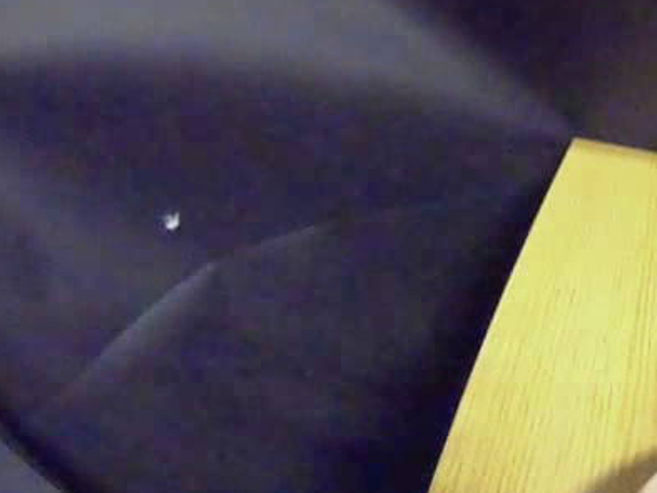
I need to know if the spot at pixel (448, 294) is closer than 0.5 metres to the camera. Yes.
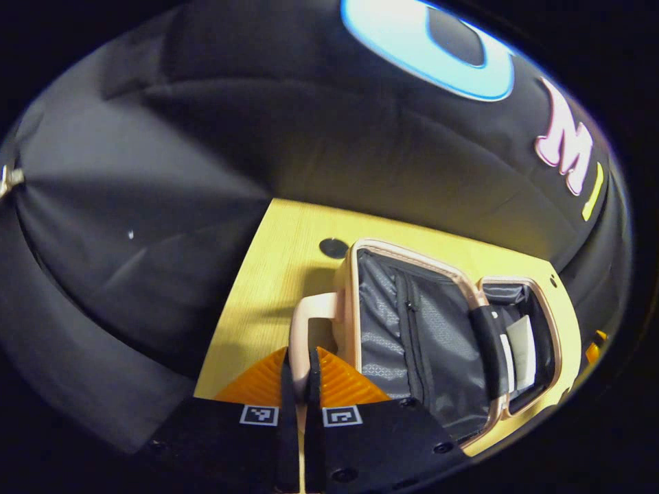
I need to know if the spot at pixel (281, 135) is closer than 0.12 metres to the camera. No.
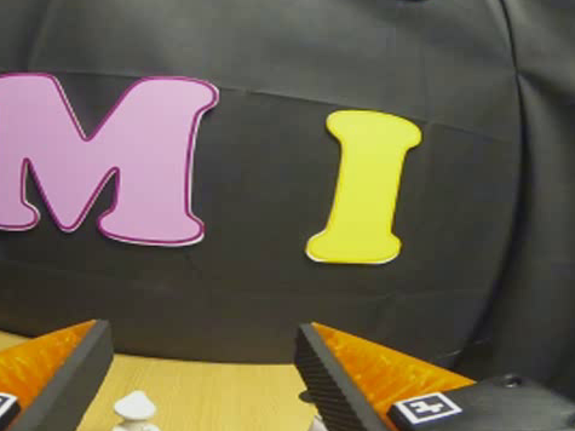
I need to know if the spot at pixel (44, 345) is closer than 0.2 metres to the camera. Yes.
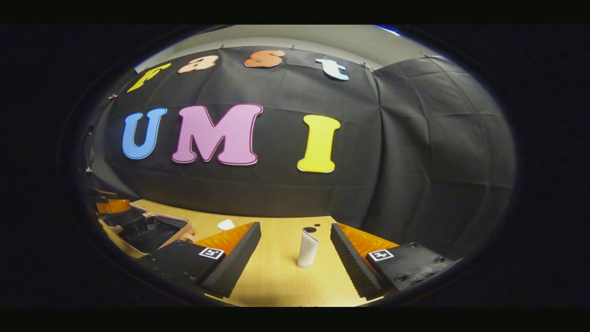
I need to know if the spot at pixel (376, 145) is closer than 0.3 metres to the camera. No.
